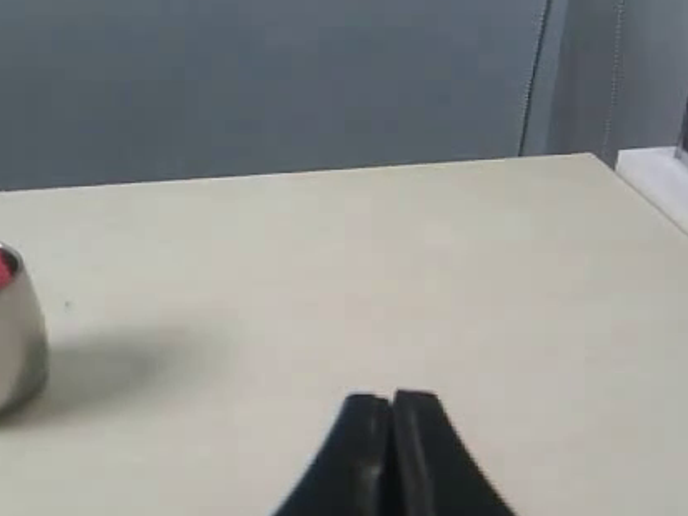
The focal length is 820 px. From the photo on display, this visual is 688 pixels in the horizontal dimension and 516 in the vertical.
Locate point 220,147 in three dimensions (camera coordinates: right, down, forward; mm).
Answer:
(-137, -124, 921)

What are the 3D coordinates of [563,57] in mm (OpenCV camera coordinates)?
(263, -240, 963)

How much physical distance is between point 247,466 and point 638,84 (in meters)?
0.72

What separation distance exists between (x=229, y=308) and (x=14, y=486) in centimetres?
16.6

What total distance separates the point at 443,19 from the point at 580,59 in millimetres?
187

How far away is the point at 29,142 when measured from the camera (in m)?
0.87

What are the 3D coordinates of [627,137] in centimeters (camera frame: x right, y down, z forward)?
(34.3, -14.6, 97.3)

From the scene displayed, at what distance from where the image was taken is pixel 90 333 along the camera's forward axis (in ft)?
1.66

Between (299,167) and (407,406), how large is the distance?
0.86 metres

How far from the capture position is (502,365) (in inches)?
18.74

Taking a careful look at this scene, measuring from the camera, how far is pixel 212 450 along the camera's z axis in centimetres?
42.1

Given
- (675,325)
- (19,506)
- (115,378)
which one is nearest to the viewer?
(19,506)

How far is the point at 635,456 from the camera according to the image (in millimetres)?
413

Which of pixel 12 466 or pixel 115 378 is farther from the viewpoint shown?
pixel 115 378

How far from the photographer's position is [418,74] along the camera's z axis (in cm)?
93.1

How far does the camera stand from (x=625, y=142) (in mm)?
978

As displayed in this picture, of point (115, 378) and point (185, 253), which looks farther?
point (185, 253)

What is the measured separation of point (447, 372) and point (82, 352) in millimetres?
211

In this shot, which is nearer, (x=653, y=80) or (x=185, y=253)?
(x=185, y=253)

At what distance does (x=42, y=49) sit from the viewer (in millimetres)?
828

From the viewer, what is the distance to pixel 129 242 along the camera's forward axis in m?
0.60

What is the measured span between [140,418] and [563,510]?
219mm

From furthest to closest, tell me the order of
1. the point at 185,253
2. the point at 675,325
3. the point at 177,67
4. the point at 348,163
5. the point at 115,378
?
the point at 348,163
the point at 177,67
the point at 185,253
the point at 675,325
the point at 115,378
